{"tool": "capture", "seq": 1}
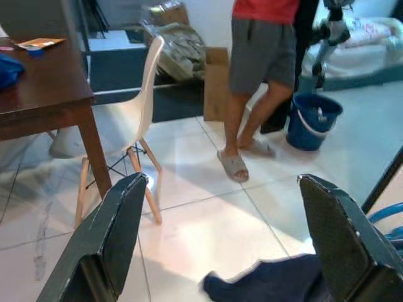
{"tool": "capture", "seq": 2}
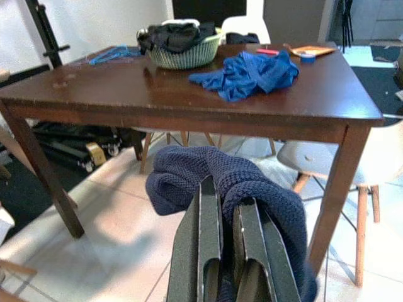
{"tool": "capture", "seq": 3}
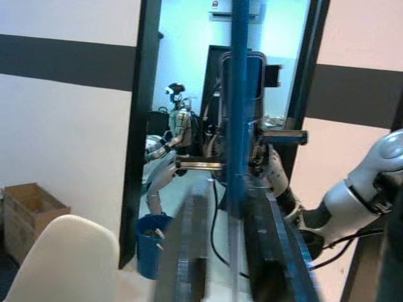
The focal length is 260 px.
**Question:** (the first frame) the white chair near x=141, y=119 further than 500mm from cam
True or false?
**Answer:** true

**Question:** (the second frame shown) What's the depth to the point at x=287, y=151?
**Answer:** 901mm

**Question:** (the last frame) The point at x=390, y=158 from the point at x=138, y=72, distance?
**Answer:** 994mm

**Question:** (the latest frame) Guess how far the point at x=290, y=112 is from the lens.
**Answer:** 1070mm

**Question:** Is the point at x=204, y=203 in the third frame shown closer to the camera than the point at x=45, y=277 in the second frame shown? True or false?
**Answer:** true

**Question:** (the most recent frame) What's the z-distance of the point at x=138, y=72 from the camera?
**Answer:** 1091mm

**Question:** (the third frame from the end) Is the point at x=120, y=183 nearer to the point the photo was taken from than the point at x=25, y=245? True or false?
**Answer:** true

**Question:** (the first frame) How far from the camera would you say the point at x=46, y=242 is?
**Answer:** 1035mm

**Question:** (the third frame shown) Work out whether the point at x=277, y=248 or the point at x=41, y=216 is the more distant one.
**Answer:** the point at x=41, y=216

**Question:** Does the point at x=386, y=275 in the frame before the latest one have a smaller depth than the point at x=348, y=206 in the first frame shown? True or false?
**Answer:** false

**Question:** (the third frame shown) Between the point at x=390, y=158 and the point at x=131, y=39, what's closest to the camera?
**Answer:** the point at x=390, y=158

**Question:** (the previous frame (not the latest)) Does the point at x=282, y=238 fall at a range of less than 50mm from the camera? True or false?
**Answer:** false

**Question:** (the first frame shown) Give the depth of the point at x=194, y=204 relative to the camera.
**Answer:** 1211mm

